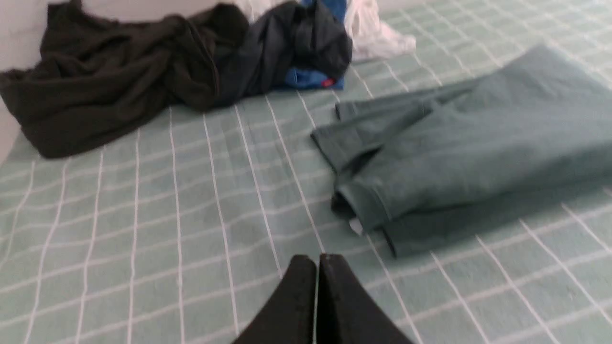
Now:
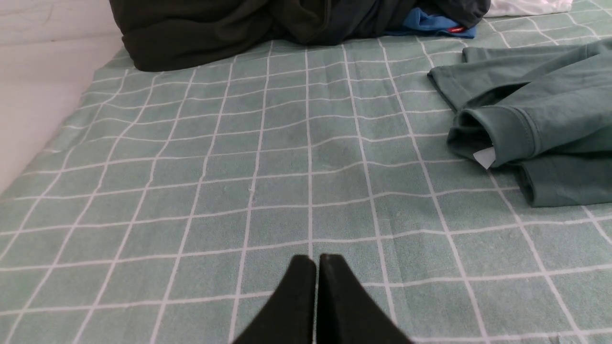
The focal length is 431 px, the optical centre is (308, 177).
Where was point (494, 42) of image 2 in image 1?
[360, 92]
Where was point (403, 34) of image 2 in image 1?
[286, 89]
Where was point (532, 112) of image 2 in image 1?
[382, 191]
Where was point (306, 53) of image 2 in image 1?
[204, 120]
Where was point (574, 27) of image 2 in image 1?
[419, 69]
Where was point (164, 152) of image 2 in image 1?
[92, 255]
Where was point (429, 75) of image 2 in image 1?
[311, 136]
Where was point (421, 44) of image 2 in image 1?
[302, 100]
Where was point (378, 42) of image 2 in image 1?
[266, 100]
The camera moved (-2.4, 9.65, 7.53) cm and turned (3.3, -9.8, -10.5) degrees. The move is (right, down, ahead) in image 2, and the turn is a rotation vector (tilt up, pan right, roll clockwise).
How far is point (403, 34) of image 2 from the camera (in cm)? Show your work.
Same point in image 1: (286, 89)
Lens distortion: small
With the camera's turn undone = (286, 89) rotated by (-3.3, 9.8, 10.5) degrees = (374, 118)
Parallax in y = 118 - 34 = 84 px
Pixels from centre = 118 - 177 = -59 px
Depth = (focal length * move down - pixels from centre * move ahead) / parallax = (431 * 9.65 - (-59) * 7.53) / 84 = (4159.15 - (-444.27)) / 84 = 4603.42 / 84 = 54.8 cm
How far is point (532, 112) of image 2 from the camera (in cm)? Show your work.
Same point in image 1: (382, 191)
Lens distortion: small
With the camera's turn undone = (382, 191) rotated by (-3.3, 9.8, 10.5) degrees = (455, 238)
Parallax in y = 238 - 112 = 126 px
Pixels from centre = 238 - 177 = 61 px
Depth = (focal length * move down - pixels from centre * move ahead) / parallax = (431 * 9.65 - 61 * 7.53) / 126 = (4159.15 - 459.33) / 126 = 3699.82 / 126 = 29.4 cm
